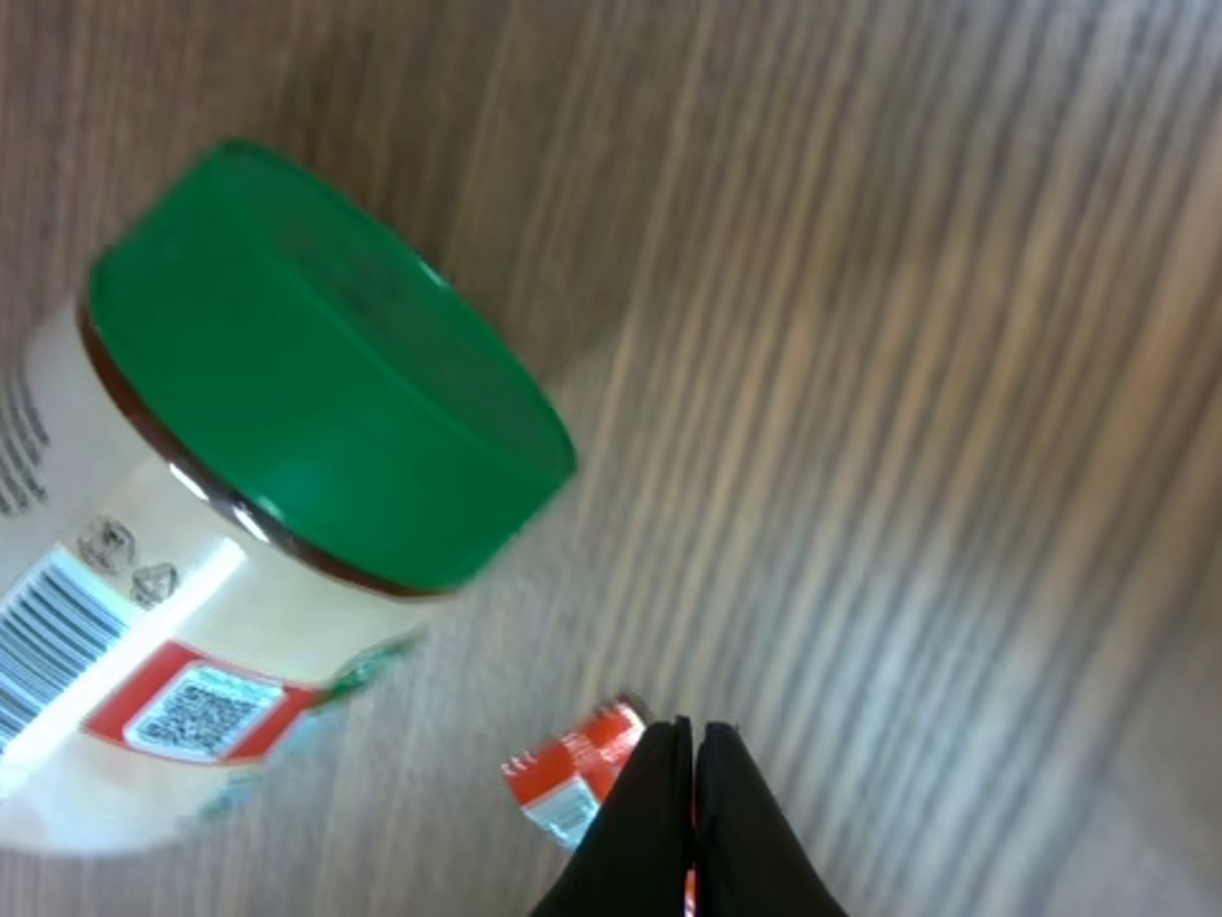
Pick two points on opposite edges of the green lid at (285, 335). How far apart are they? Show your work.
Physical size ≈ 5.8 cm
Edges: (156, 206), (498, 548)
Size in pixels = √((498 - 156)² + (548 - 206)²) = 484 px
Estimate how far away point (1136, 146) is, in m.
0.160
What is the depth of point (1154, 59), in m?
0.156
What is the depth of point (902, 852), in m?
0.208
